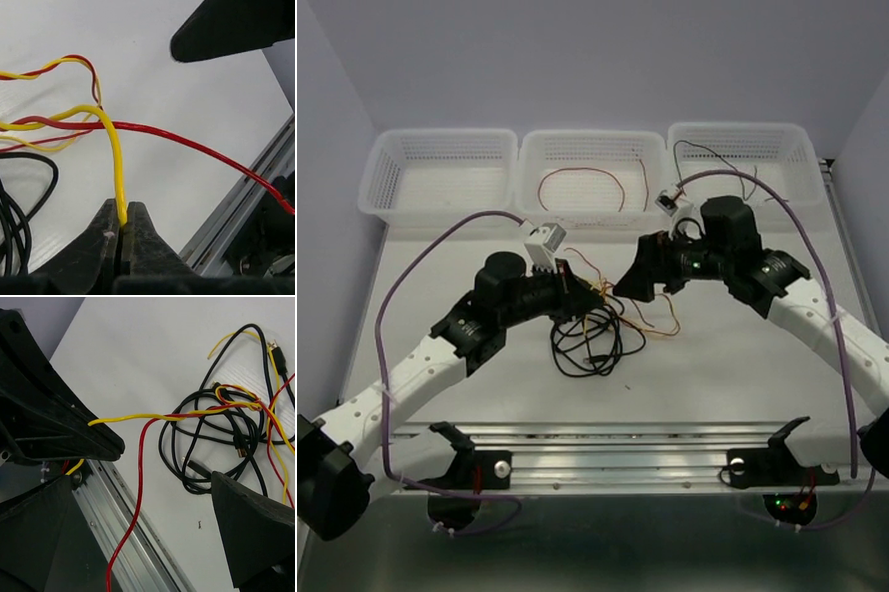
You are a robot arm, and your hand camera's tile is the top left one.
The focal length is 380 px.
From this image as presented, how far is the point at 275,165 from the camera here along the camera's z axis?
2.056ft

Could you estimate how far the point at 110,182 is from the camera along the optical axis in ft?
1.319

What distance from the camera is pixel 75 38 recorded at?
0.422 m

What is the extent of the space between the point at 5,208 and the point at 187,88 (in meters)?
0.308

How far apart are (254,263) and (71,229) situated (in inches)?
11.15

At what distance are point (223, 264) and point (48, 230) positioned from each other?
24.7 centimetres

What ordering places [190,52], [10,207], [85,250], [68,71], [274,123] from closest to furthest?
1. [85,250]
2. [190,52]
3. [10,207]
4. [68,71]
5. [274,123]

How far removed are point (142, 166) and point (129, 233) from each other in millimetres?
334

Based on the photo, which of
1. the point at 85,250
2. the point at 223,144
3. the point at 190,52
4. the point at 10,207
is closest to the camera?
the point at 85,250

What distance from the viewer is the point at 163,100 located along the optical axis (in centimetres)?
48.8

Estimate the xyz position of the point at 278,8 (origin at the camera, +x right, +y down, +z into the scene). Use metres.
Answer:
(0.065, -0.069, 0.190)

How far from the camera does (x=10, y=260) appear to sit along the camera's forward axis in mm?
302

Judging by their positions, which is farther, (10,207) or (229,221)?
(229,221)

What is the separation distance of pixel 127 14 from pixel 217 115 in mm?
189

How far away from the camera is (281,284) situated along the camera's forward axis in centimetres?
3.3

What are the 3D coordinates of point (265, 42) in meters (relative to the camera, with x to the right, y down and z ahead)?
(0.062, -0.055, 0.202)

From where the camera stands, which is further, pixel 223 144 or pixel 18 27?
pixel 223 144

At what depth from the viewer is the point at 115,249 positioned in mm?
93

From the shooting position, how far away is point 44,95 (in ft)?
1.237

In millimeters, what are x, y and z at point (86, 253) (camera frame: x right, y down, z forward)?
(-15, 25, 89)

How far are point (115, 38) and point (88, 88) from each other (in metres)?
0.085

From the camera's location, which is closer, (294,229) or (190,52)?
(190,52)

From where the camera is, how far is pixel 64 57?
1.315 ft
